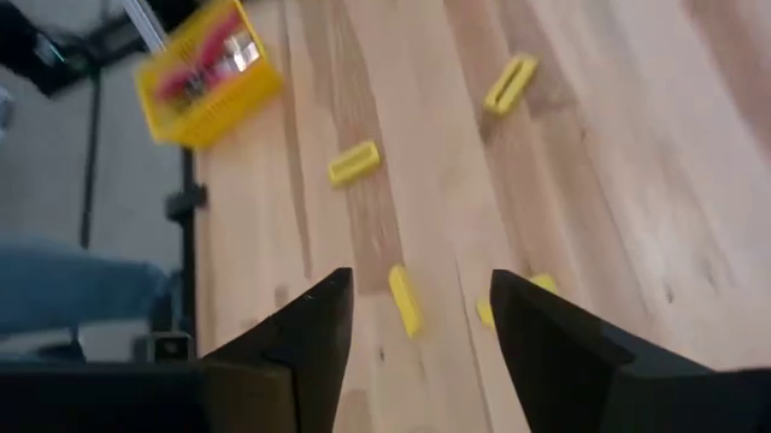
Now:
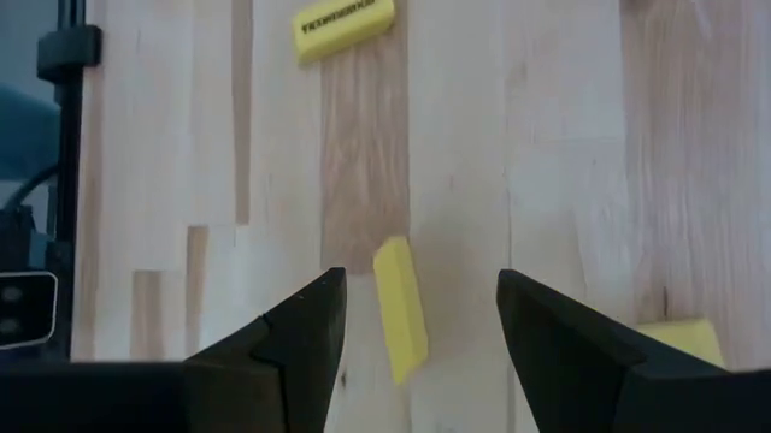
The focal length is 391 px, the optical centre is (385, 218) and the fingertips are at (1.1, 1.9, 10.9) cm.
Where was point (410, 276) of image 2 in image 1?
[408, 284]
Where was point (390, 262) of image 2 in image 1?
[398, 279]
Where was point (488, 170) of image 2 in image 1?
[439, 227]
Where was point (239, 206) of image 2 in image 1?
[305, 268]
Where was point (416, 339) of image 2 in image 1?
[417, 316]
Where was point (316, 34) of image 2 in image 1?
[340, 172]
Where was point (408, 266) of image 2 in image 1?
[407, 279]
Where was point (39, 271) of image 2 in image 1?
[179, 332]
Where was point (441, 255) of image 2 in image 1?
[422, 271]
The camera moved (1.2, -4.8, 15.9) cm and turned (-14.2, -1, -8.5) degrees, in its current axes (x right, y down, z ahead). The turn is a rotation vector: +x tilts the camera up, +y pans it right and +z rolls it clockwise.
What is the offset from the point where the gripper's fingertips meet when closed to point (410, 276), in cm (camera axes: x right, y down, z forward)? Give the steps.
Same point in image 1: (408, 284)
Lens distortion: small
With the camera's turn undone = (408, 284) rotated by (14.2, 1, 8.5) degrees = (412, 190)
Disparity in y = 190 - 276 = -86 px
Pixels from centre = 190 - 218 = -28 px
Depth = (focal length · move down - pixels from centre · move ahead) / disparity = (391 · (-4.8) - (-28) · 15.9) / (-86) = (-1876.8 - (-445.2)) / (-86) = -1431.6 / (-86) = 16.6 cm
Right of the camera = (x - centre x) · depth / focal length = (410 - 385) · 16.6 / 391 = 1.1 cm
Down from the camera = (y - centre y) · depth / focal length = (276 - 218) · 16.6 / 391 = 2.5 cm
Offset = (right, down, depth) - fingertips = (1.1, 2.5, 16.6) - (1.1, 1.9, 10.9) = (0.0, 0.6, 5.7) cm
Is that point where the fingertips would close? no
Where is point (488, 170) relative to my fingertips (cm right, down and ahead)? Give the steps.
Same point in image 1: (439, 227)
Lens distortion: small
With the camera's turn undone = (439, 227) rotated by (14.2, 1, 8.5) degrees = (453, 138)
Disparity in x = 453 - 488 = -35 px
Pixels from centre = 453 - 385 = 68 px
Depth = (focal length · move right - pixels from centre · move ahead) / disparity = (391 · 1.2 - 68 · 15.9) / (-35) = (469.2 - 1081.2) / (-35) = -612 / (-35) = 17.5 cm
Right of the camera = (x - centre x) · depth / focal length = (488 - 385) · 17.5 / 391 = 4.6 cm
Down from the camera = (y - centre y) · depth / focal length = (170 - 218) · 17.5 / 391 = -2.1 cm
Offset = (right, down, depth) - fingertips = (4.6, -2.1, 17.5) - (1.1, 1.9, 10.9) = (3.5, -4.0, 6.6) cm
Is that point where the fingertips would close? no
